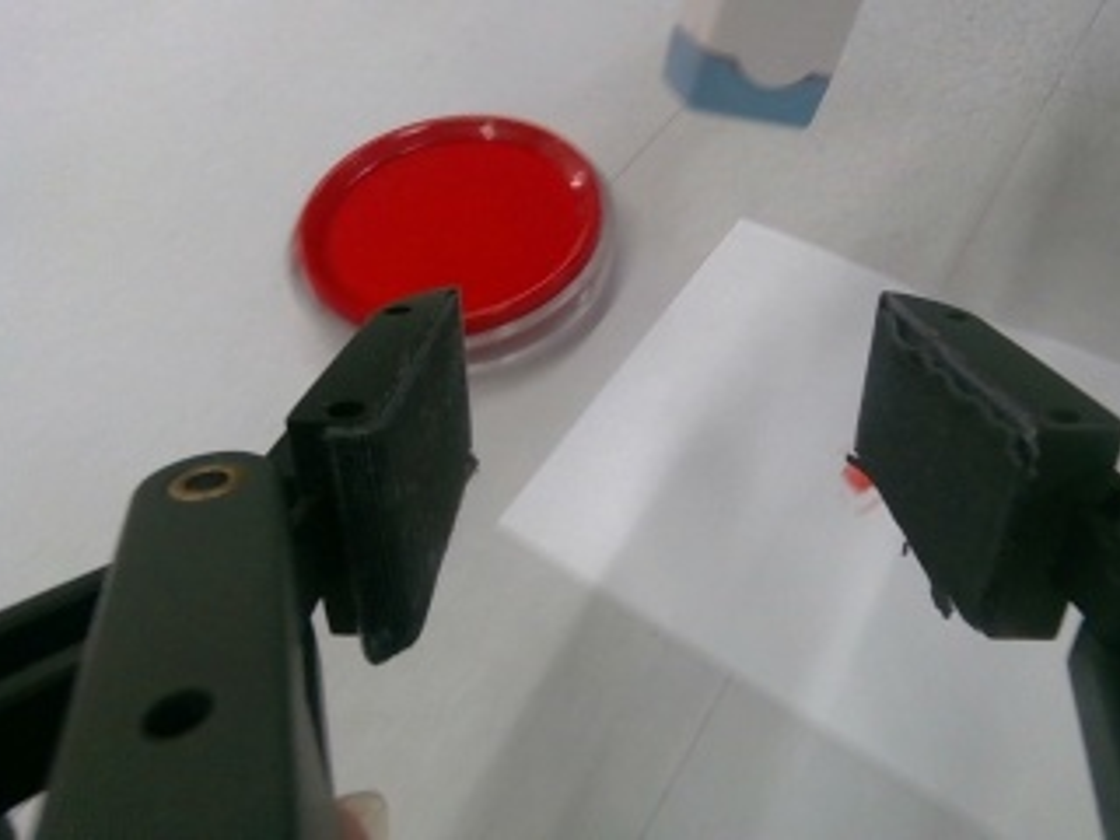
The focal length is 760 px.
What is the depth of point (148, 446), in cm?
17.1
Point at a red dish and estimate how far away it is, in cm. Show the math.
Pixel: (453, 218)
Edge pixels: (322, 177), (599, 285)
Apparent size = sqrt((599 - 322)**2 + (285 - 177)**2) = 297 px
Physical size ~ 7.7 cm
Distance = focal length * physical size / apparent size = 760 * 7.7 / 297 = 19.7 cm
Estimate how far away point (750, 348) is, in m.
0.18
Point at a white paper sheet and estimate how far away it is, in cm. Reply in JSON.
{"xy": [785, 579], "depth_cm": 14.7}
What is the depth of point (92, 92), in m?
0.25
